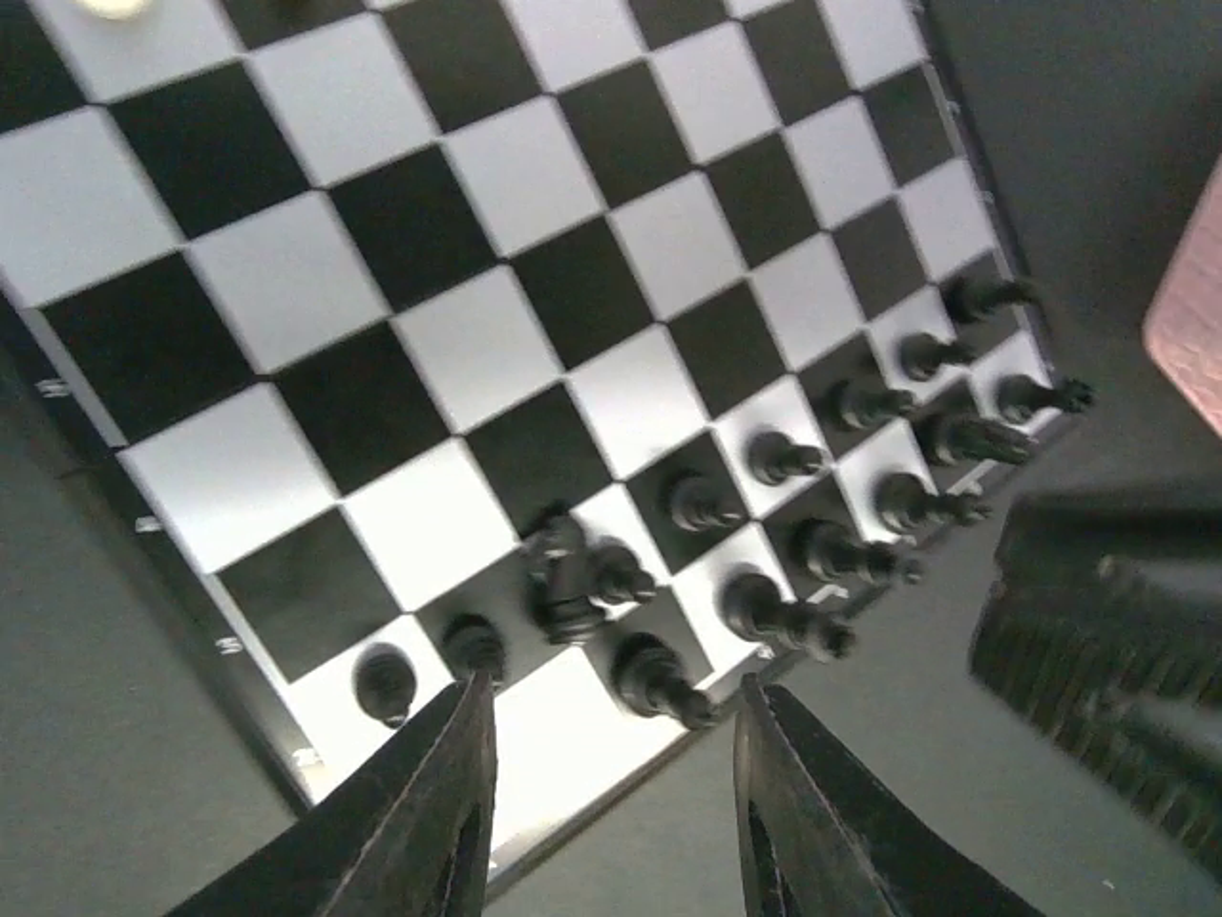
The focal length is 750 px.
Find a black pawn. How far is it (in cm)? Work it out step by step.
Pixel: (652, 682)
Opposite edges: (637, 713), (683, 667)
Apparent size = sqrt((683 - 637)**2 + (713 - 667)**2) = 65 px
True size ~ 1.8 cm
Depth = focal length * true size / apparent size = 750 * 1.8 / 65 = 20.8 cm
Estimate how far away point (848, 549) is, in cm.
21.4
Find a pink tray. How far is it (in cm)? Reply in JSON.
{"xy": [1186, 314], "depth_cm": 29.4}
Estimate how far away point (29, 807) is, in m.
0.17
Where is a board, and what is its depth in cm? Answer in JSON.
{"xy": [384, 281], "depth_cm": 17.5}
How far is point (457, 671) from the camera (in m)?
0.18
